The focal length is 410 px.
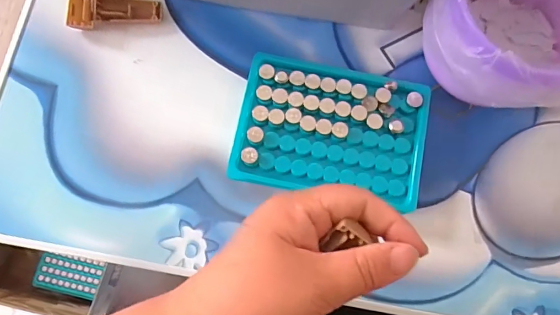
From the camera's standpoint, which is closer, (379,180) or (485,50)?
(485,50)

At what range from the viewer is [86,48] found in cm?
32.4

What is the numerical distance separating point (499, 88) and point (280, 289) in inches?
7.13

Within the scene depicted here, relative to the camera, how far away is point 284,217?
19.9 cm

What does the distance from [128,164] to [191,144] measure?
0.048 meters

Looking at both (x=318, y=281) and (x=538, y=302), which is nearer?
(x=318, y=281)

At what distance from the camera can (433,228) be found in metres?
0.304

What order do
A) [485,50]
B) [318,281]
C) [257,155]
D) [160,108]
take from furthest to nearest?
1. [160,108]
2. [257,155]
3. [485,50]
4. [318,281]

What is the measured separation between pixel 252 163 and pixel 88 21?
172 millimetres

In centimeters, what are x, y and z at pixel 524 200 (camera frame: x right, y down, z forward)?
(18.2, 3.2, 30.9)

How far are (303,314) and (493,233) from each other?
0.186 meters

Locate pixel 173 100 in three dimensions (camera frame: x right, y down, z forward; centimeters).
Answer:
(-8.2, -4.4, 31.7)

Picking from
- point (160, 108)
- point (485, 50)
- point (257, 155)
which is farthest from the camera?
point (160, 108)

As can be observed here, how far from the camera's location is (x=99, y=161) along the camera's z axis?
1.004 ft

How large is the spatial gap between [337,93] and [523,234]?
0.171m

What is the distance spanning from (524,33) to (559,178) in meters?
0.113

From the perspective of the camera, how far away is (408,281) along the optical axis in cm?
29.7

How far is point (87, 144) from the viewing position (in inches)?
12.13

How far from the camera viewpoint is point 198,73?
0.322m

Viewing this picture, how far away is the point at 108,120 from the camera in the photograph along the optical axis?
0.314 m

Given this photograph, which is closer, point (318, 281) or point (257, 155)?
point (318, 281)

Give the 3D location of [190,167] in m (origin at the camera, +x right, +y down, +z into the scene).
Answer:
(-0.066, 0.007, 0.306)

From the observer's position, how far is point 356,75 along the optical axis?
308 millimetres
